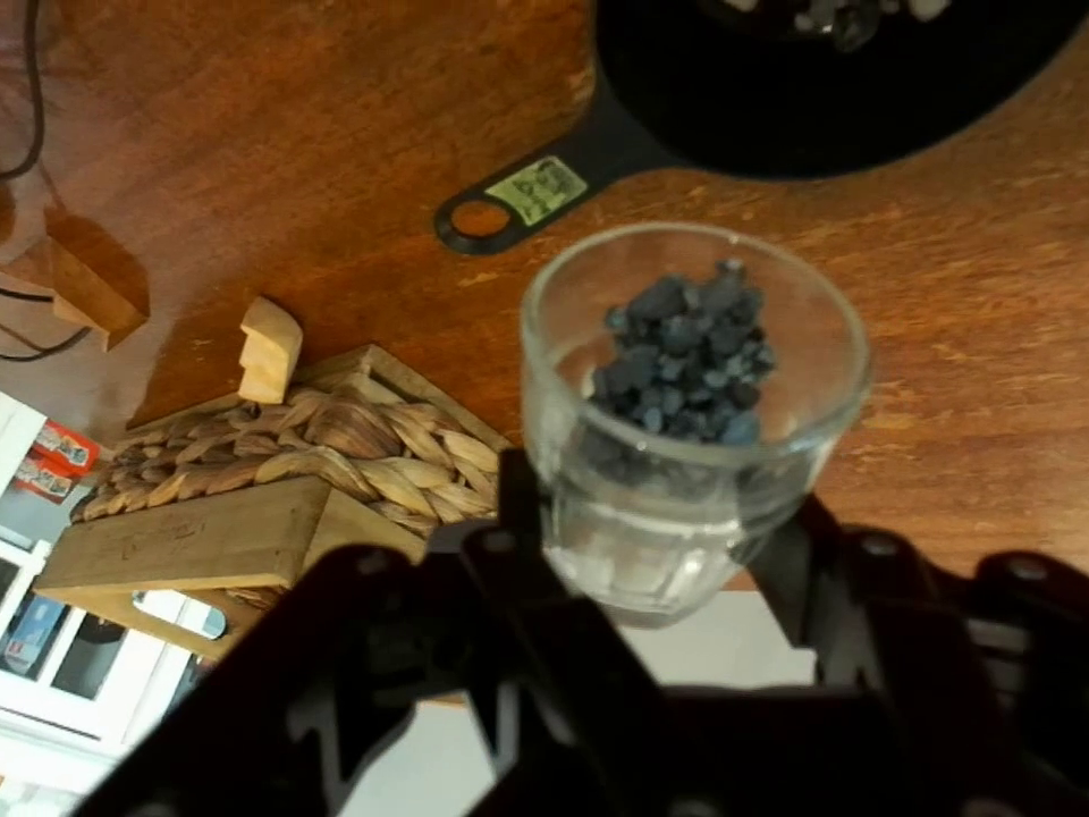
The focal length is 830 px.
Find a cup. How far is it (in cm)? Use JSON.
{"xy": [667, 506], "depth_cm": 12.7}
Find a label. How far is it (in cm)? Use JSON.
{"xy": [547, 185], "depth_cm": 21.6}
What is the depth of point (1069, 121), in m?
0.203
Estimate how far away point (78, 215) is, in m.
0.360
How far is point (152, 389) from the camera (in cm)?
51.4
